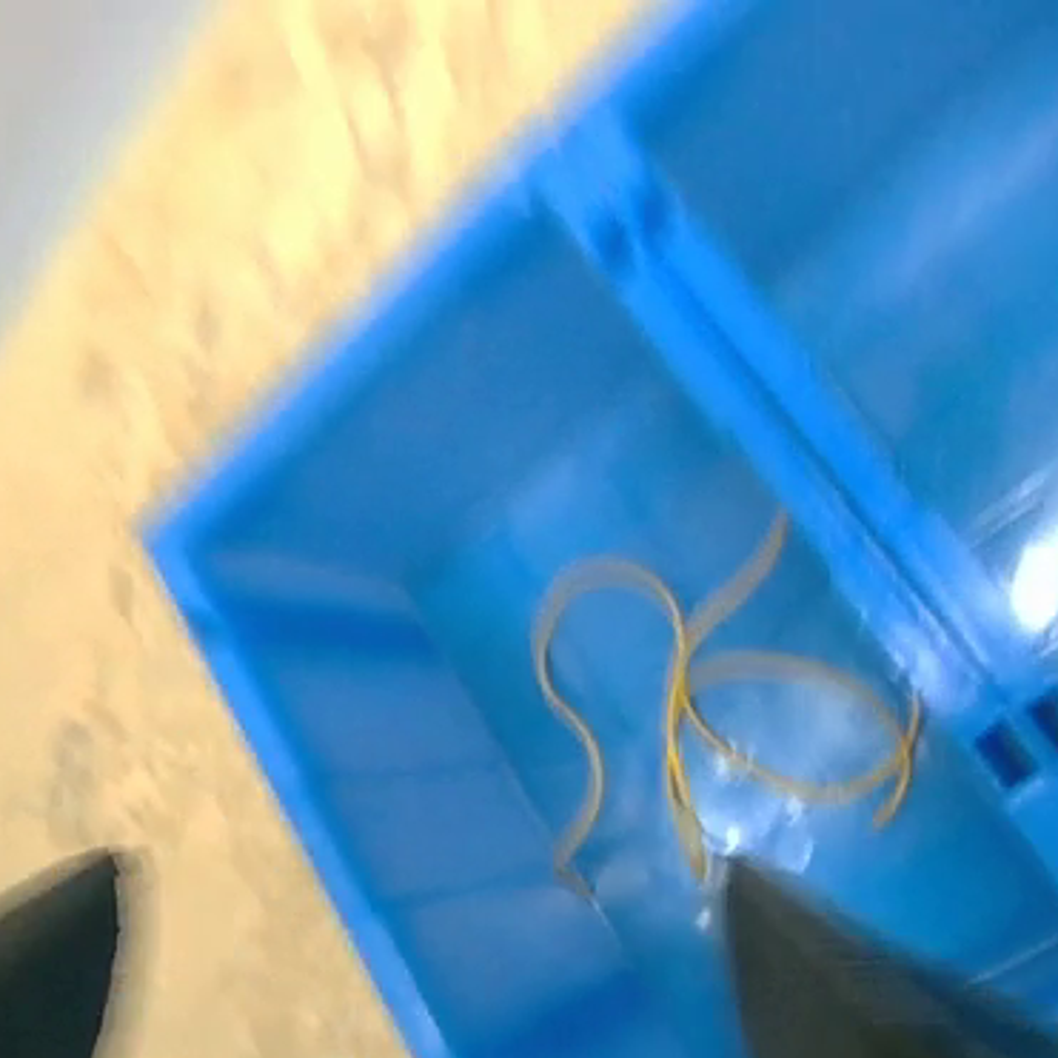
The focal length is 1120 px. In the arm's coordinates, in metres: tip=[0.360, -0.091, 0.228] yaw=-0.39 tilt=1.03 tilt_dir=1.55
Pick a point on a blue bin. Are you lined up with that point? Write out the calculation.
Blue bin: at (933, 278)
Spot straight below the gripper: (802, 832)
Gap right in the picture ≈ 0.043 m
Gap up in the picture ≈ 0.157 m
Picture right, in the arm's axes = (cos(yaw), sin(yaw)) = (cos(-0.39), sin(-0.39)) = (0.925, -0.380)
Picture up, in the arm's axes = (-sin(yaw), cos(yaw)) = (0.380, 0.925)
Move = gap right × picture right + gap up × picture up = 0.043 × (0.925, -0.380) + 0.157 × (0.380, 0.925) = (0.099, 0.129) m
New position = tip + move = (0.360, -0.091) + (0.099, 0.129) = (0.459, 0.038) m
Distance to move = √(0.099² + 0.129²) = 0.163 m
Lined up (within 0.02 m)? 0.163 ≥ 0.02, so no
